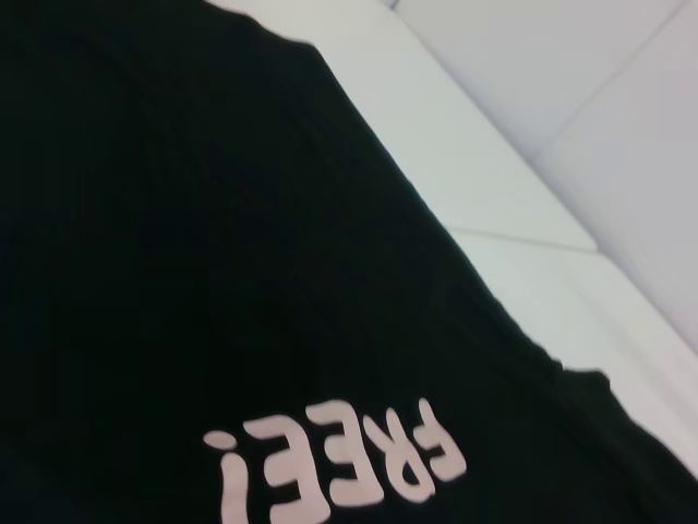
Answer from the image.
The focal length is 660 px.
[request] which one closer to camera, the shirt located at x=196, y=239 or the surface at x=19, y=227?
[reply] Should be the surface at x=19, y=227.
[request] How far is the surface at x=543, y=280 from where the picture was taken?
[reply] 70.0 centimeters or so.
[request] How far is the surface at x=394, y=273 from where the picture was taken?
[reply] Somewhere near 50.0 centimeters.
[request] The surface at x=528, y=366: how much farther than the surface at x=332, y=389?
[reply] Looks like 15.5 centimeters.
